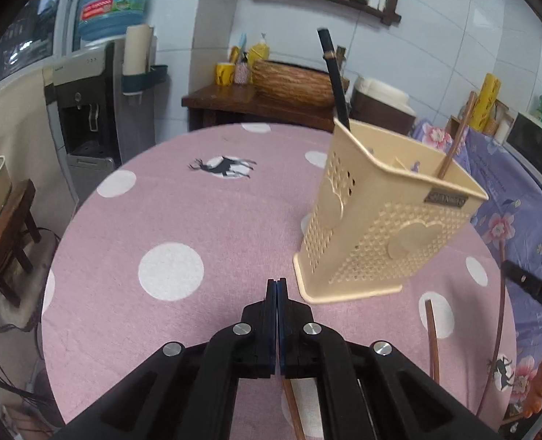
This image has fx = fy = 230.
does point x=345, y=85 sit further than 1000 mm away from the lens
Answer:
no
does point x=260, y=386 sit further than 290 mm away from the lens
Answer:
no
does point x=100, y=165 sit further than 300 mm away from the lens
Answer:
yes
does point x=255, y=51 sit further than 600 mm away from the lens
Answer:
yes
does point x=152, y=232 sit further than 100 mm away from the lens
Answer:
yes
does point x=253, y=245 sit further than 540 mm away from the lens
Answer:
no
